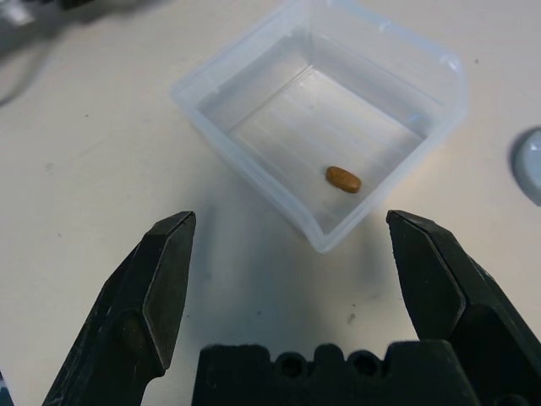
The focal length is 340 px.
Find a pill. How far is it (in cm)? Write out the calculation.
Location: (344, 180)
Endpoints: (324, 170), (360, 188)
Apparent size = √((360 - 324)² + (188 - 170)²) = 40 px
Real size ≈ 2.1 cm
Distance from the camera = focal length × real size / apparent size = 340 × 2.1 / 40 = 17.9 cm
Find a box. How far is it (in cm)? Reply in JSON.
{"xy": [254, 94], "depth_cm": 21.8}
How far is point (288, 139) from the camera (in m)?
0.198
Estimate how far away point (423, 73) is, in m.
0.195
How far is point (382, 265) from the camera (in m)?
0.159
